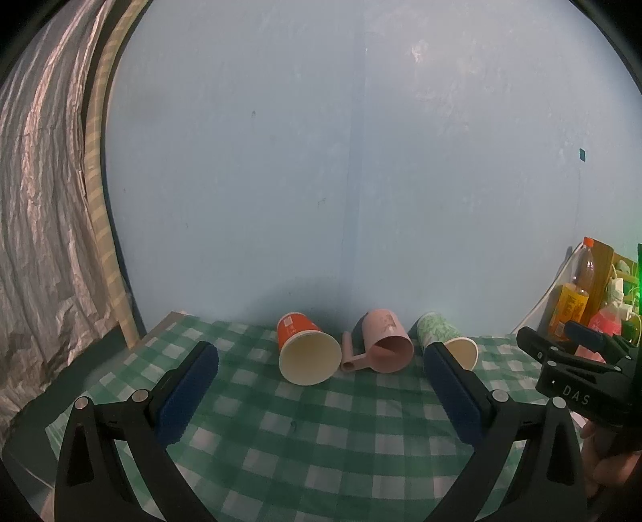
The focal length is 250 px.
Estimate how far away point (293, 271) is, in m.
0.429
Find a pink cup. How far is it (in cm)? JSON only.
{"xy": [386, 327], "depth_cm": 36.2}
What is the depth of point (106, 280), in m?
0.380
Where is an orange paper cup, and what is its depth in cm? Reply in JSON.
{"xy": [308, 354], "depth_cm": 32.9}
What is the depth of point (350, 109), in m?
0.330
